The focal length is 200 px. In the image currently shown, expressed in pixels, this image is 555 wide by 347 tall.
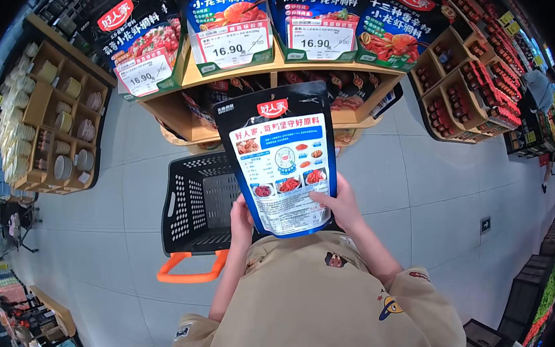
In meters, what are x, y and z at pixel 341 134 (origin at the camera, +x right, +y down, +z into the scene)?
(0.342, -0.212, 1.033)

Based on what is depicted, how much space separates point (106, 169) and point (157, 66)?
192.8 cm

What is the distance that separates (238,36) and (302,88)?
0.621 ft

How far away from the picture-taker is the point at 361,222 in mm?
326

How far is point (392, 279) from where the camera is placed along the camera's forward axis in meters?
0.311

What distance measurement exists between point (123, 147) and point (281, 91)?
6.599ft

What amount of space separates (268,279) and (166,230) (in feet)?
2.318

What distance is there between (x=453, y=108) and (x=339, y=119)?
1.362 meters

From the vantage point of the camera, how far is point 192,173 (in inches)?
47.87

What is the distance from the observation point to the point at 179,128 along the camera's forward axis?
67.3 centimetres

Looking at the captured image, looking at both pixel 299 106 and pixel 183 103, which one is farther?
pixel 183 103

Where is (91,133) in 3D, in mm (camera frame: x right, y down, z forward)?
(-2043, -503, 1483)

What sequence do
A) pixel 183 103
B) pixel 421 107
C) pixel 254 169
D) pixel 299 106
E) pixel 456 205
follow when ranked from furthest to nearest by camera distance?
pixel 421 107, pixel 456 205, pixel 183 103, pixel 254 169, pixel 299 106

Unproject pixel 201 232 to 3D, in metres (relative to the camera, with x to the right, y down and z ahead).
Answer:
(-0.468, 0.358, 1.140)

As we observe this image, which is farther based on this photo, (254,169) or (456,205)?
(456,205)

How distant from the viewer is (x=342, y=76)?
553 millimetres

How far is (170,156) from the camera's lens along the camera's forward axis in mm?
1639

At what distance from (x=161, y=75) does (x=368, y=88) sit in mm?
619

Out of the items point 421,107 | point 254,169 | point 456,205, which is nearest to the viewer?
point 254,169

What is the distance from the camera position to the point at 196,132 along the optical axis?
80.4 cm

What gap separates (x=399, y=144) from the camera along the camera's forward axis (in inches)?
60.18

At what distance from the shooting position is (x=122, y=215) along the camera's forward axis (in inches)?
57.34

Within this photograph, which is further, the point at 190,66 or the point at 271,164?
the point at 190,66
